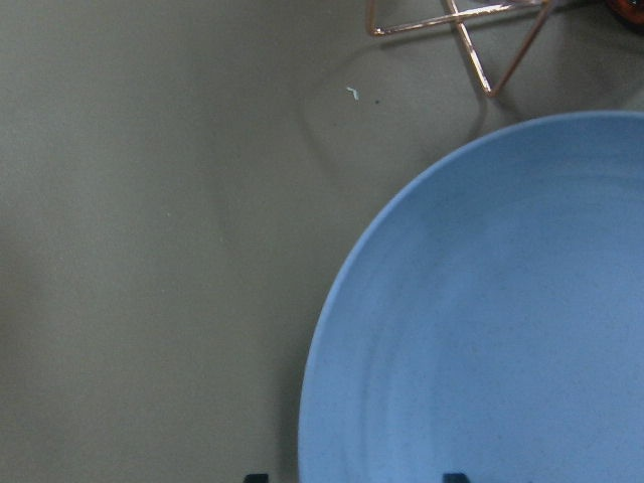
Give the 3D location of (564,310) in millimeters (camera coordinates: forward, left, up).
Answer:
(180, -93, -25)

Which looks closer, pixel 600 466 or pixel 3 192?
pixel 600 466

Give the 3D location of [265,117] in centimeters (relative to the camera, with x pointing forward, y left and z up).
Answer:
(20.6, 2.5, 5.6)

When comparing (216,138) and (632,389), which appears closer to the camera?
(632,389)

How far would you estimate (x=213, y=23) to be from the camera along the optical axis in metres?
0.22

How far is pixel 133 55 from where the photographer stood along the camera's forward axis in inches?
8.50

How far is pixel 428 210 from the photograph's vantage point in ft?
0.57

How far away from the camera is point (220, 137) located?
8.01 inches

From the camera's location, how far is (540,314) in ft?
0.59

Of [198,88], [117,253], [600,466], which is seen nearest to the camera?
[600,466]

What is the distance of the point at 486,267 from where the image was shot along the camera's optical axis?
18.5 centimetres

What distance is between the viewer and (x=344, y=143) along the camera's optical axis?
0.20 m

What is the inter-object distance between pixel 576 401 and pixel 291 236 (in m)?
0.12

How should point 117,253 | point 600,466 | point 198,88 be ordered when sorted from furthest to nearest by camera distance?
point 198,88
point 117,253
point 600,466

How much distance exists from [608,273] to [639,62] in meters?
0.10

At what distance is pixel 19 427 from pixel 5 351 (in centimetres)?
2.9

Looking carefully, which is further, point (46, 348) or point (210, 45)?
point (210, 45)

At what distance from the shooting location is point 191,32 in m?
0.22

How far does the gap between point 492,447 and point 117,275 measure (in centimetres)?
15.6

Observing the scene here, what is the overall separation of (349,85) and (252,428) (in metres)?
0.15

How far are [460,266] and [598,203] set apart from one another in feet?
0.21

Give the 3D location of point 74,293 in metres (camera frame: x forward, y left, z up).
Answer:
(0.185, 0.098, -0.019)

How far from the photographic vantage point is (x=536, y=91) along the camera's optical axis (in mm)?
209
